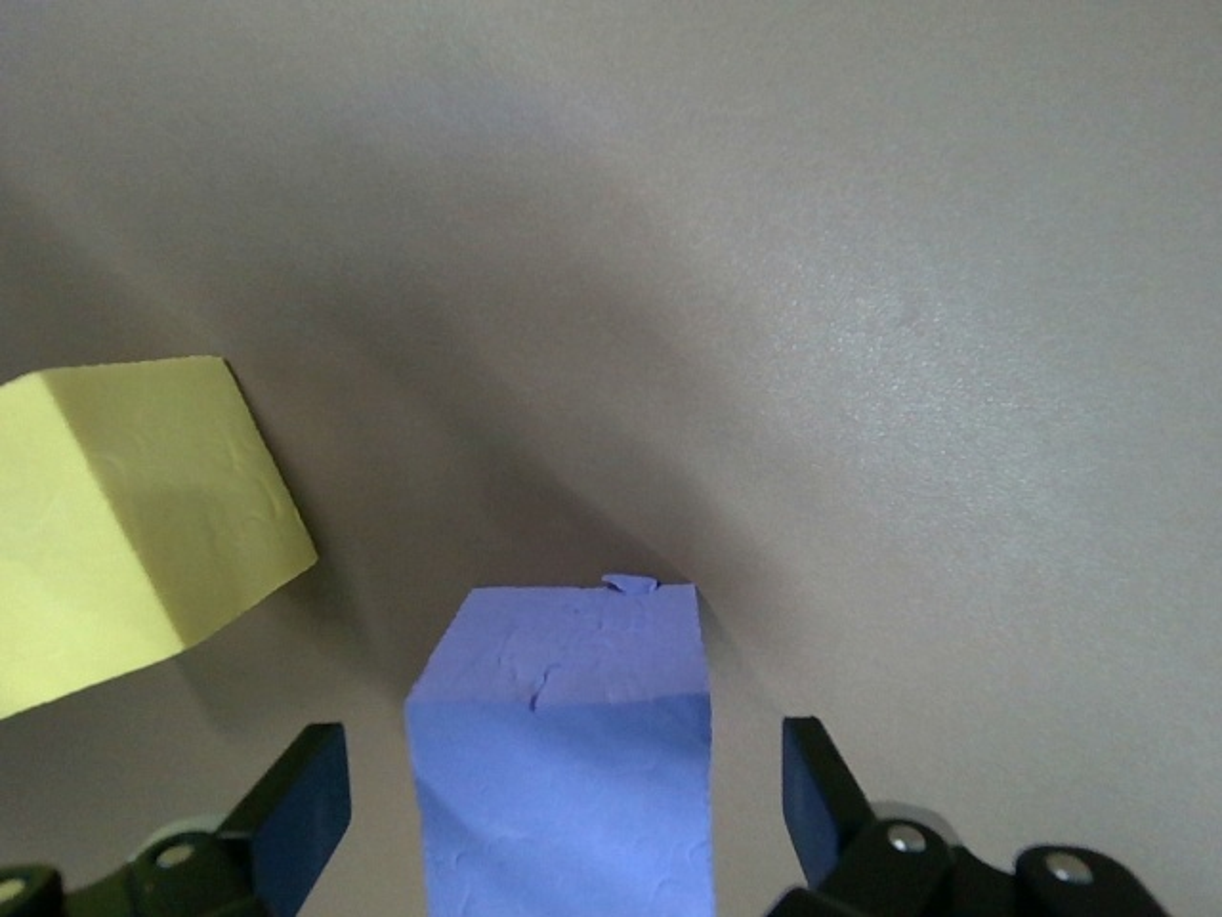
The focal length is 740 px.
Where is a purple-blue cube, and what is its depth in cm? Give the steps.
Position in the image: (562, 715)
Endpoints: (412, 752), (709, 745)
Apparent size = sqrt((709 - 412)^2 + (752 - 745)^2) = 297 px
Actual size ≈ 5.6 cm
Distance from the camera = focal length * actual size / apparent size = 740 * 5.6 / 297 = 14.0 cm
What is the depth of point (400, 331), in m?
0.19
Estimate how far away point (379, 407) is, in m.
0.20
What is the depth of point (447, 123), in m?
0.18
